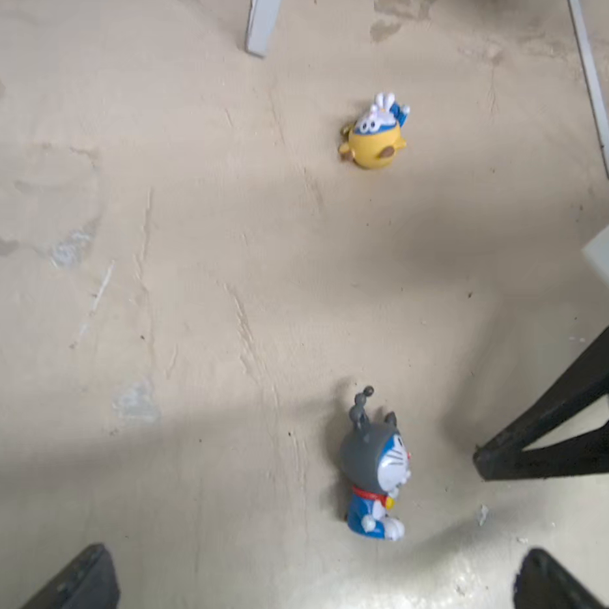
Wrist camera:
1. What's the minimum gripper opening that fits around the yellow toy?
Approximately 1.1 inches.
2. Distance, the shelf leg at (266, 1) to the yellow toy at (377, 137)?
Approximately 3.4 inches.
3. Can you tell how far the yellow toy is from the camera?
Approximately 9.3 inches.
